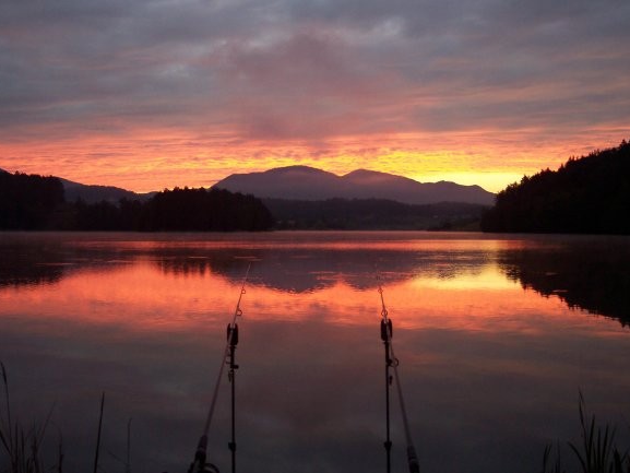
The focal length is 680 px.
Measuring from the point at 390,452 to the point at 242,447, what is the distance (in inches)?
56.4

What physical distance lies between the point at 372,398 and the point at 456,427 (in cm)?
137

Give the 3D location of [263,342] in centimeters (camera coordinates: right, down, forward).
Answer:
(-88, 182, 1170)

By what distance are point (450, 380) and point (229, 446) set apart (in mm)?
4178

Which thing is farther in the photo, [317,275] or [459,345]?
[317,275]

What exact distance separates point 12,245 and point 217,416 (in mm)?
54437

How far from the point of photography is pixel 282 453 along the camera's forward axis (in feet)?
21.3

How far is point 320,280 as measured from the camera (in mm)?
22735

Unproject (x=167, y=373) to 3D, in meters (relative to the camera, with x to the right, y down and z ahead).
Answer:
(-2.05, 1.90, 9.50)

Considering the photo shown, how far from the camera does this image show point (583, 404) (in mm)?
7762

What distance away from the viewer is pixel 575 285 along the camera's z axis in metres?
21.5

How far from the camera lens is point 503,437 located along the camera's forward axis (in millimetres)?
6910

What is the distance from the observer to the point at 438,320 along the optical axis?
14.5 meters

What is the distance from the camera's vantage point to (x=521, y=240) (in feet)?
239

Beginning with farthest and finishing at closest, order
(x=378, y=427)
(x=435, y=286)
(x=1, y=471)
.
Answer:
(x=435, y=286) → (x=378, y=427) → (x=1, y=471)

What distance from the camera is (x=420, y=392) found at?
8513 mm

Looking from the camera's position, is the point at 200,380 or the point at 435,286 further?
the point at 435,286

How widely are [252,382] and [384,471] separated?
10.4 ft

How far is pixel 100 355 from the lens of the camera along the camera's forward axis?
1067 centimetres

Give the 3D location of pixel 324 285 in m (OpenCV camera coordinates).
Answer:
(0.30, 1.52, 21.02)

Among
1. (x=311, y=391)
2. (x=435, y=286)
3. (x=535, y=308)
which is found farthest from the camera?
(x=435, y=286)

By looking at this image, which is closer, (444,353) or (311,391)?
(311,391)

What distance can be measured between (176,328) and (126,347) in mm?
2084
